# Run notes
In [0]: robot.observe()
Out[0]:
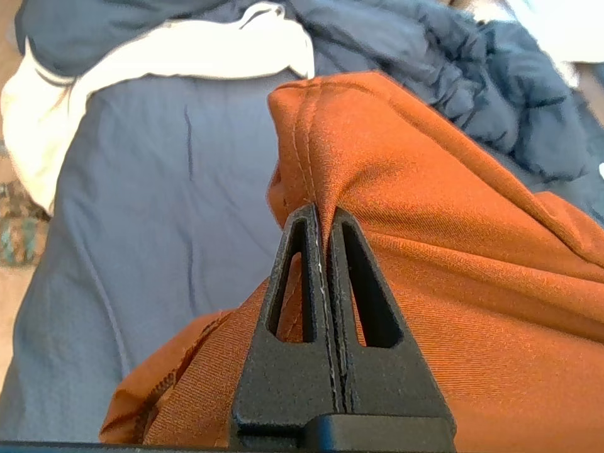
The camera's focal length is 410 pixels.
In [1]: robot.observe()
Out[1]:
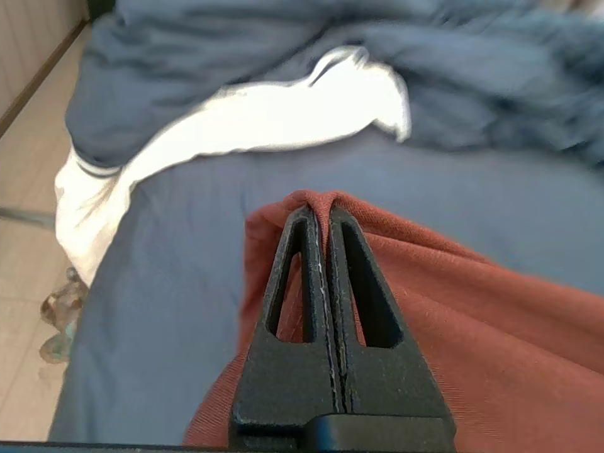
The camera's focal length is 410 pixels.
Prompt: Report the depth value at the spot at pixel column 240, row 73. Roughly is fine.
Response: 25 inches

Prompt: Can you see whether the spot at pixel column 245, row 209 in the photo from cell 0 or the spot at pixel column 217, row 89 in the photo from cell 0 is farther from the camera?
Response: the spot at pixel column 217, row 89 in the photo from cell 0

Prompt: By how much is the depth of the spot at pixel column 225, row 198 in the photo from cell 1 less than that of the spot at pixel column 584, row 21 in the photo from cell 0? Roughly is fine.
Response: 41 inches

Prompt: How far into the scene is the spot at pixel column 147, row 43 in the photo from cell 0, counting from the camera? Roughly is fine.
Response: 30 inches

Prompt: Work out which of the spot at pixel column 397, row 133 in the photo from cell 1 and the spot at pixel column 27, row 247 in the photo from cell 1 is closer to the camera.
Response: the spot at pixel column 397, row 133 in the photo from cell 1

